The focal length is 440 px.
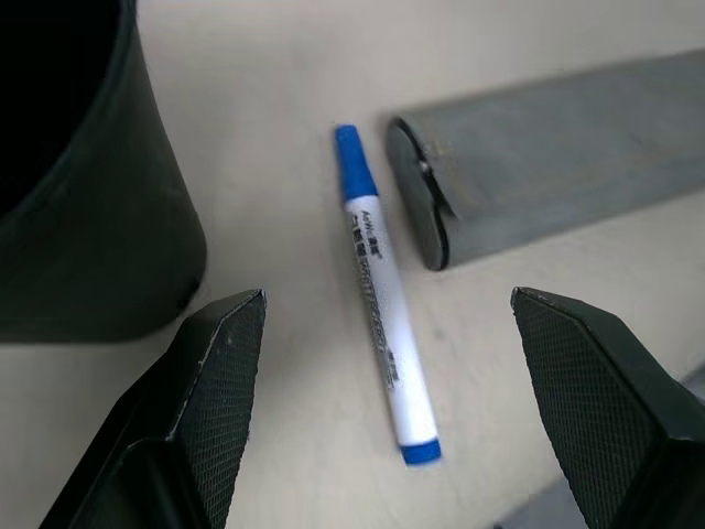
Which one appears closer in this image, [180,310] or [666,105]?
[180,310]

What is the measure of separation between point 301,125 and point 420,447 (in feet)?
0.439

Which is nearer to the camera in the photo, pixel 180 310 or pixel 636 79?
pixel 180 310

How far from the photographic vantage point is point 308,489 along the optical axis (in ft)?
0.486

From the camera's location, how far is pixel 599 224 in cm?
19.1

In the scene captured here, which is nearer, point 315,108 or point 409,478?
point 409,478

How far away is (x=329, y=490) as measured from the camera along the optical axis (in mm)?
149

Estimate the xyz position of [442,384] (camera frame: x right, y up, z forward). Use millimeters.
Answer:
(36, -45, 164)

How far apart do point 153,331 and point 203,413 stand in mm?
95

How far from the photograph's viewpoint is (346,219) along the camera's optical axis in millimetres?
174

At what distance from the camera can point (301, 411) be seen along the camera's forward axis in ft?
0.506

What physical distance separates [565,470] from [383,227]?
106mm

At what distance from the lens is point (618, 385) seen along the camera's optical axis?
2.49 inches

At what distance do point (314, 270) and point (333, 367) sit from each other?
3.7 centimetres

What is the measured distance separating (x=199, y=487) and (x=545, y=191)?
0.471 ft

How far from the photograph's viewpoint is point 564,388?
0.079 metres

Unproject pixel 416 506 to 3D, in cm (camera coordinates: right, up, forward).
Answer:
(2.5, -8.5, 15.2)

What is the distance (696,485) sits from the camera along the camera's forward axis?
5.4cm

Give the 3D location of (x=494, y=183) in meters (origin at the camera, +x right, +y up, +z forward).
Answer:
(0.051, 0.028, 0.152)

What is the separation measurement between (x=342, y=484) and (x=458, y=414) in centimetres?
4.9

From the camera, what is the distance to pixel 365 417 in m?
0.157
